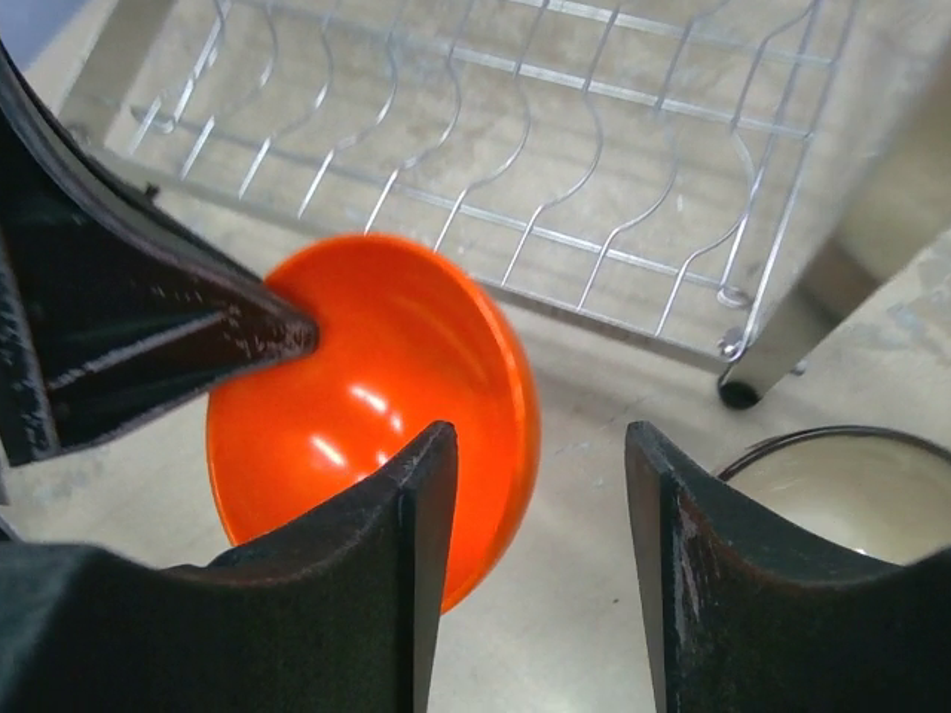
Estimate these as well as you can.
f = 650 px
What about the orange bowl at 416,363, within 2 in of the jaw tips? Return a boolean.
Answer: false
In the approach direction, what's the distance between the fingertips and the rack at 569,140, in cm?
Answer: The approach depth from the fingertips to the rack at 569,140 is about 24.9 cm.
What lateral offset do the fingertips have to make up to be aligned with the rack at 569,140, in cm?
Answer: Laterally, the rack at 569,140 lies away from the gripper tips by 1.4 cm to the right.
